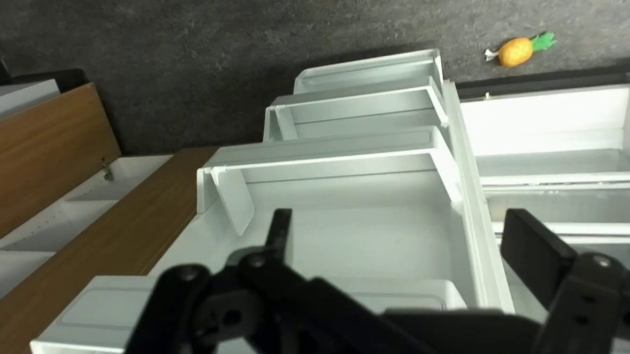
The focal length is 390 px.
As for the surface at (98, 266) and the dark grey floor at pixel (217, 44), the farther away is the dark grey floor at pixel (217, 44).
